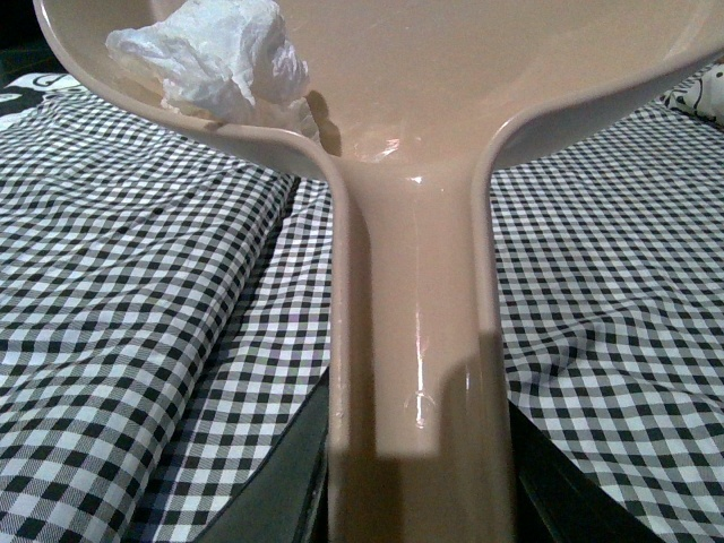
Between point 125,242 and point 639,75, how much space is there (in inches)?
19.57

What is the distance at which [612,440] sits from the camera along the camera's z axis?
35.2cm

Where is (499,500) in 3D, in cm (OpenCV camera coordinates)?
(2.1, 3.5, 7.0)

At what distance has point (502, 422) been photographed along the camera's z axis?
0.074 m

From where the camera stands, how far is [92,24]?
146 millimetres

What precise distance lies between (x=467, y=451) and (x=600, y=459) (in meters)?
0.327

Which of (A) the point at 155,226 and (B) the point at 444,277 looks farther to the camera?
(A) the point at 155,226

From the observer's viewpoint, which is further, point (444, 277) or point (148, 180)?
point (148, 180)

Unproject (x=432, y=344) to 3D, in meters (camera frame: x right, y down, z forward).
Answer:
(0.014, 0.013, 0.086)

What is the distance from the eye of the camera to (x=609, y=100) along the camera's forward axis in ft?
0.299

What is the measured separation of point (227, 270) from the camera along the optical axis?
47.2cm

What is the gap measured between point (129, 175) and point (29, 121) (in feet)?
1.015

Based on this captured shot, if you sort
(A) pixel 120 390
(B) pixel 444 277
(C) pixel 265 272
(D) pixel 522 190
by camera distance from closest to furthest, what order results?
(B) pixel 444 277
(A) pixel 120 390
(C) pixel 265 272
(D) pixel 522 190

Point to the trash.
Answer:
(221, 58)

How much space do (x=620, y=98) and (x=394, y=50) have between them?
0.313 feet

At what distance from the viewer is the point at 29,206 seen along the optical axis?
0.526m

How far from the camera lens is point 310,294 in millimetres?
512

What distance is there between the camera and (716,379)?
39.3 cm
